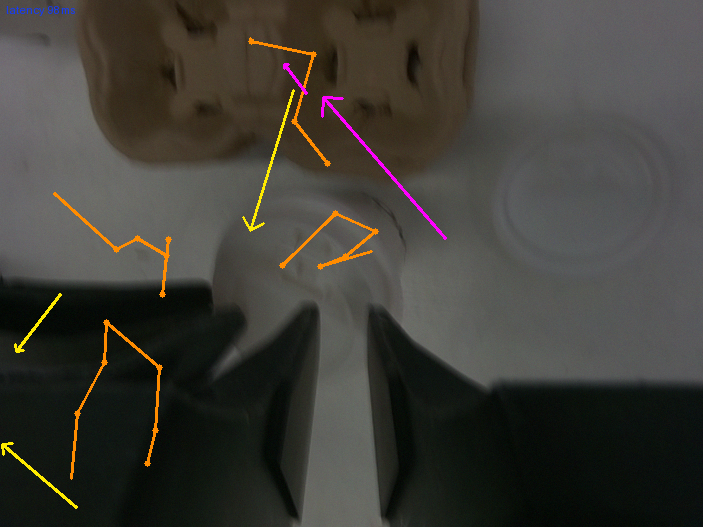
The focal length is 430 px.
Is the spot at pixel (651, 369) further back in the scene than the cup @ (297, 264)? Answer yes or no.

Yes.

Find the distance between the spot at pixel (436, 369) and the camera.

Roughly 0.091 meters.

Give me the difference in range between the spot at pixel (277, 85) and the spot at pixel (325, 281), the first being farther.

Roughly 0.041 meters.

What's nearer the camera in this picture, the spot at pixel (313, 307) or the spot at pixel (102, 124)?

The spot at pixel (313, 307).

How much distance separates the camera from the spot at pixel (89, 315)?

Roughly 0.153 meters.

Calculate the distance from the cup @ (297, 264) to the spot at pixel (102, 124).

Roughly 0.164 meters.

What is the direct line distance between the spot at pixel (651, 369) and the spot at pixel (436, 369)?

Roughly 0.251 meters.

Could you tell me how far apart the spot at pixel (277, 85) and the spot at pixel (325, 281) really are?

Roughly 0.108 meters.

